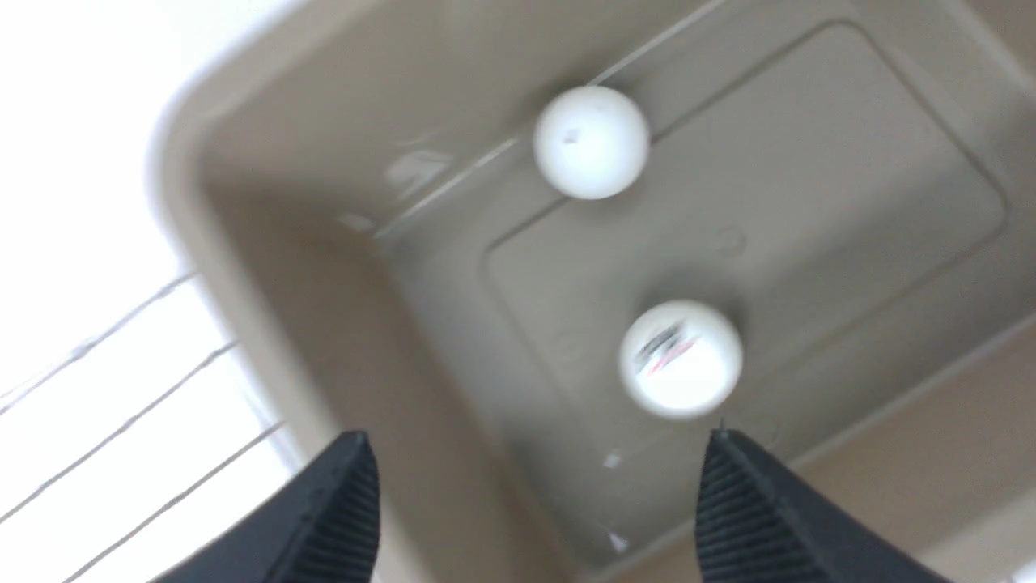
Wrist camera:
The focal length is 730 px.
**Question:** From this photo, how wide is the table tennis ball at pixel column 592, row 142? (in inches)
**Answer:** Close to 1.6 inches.

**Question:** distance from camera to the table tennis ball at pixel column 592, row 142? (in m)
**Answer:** Roughly 0.245 metres.

